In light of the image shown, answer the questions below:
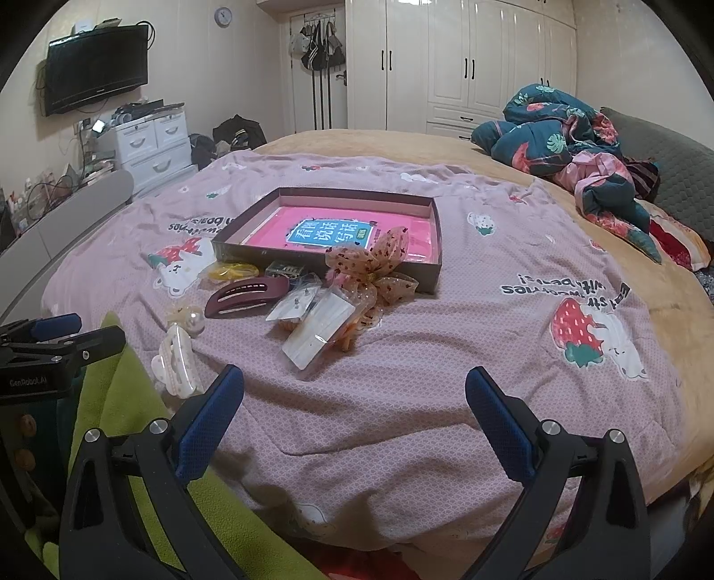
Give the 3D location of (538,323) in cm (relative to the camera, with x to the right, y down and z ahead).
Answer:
(20.2, 3.3, 25.1)

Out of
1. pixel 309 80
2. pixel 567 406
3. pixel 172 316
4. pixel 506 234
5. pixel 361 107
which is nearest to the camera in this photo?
pixel 567 406

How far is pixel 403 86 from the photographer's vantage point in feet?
6.776

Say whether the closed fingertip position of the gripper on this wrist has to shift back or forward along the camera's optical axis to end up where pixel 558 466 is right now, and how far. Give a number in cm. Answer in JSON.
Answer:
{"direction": "back", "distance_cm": 8.4}

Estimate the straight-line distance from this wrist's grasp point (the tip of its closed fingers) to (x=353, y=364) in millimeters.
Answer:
102

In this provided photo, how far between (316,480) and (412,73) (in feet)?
9.588

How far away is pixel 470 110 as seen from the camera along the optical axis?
204.4cm

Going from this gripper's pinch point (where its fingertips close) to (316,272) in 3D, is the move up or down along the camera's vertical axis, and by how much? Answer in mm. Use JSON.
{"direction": "up", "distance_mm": 61}

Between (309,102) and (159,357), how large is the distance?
11.772 feet

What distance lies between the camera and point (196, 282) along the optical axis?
32.0 cm

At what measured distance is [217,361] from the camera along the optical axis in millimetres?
229

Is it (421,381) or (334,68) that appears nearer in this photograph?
(421,381)

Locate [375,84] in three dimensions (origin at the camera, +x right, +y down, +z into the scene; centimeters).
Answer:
(19.9, -204.2, 210.8)

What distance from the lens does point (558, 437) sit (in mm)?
55

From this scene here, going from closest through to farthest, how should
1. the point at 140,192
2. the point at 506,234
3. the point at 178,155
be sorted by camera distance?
1. the point at 506,234
2. the point at 140,192
3. the point at 178,155

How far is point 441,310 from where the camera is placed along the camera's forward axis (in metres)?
0.282

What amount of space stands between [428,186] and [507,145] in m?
0.792

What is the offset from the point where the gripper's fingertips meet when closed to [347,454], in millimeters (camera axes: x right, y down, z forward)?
(-6, 83, 47)

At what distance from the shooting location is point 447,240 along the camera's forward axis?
405mm

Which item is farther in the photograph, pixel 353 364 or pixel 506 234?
pixel 506 234

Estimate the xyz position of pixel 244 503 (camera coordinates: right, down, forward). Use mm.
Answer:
(-98, 188, 176)

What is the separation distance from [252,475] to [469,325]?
9.57 inches

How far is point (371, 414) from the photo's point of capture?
0.605 feet

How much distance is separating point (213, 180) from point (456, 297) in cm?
71.3

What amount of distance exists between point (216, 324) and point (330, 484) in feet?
0.645

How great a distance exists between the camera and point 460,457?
0.539ft

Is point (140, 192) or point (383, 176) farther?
point (140, 192)
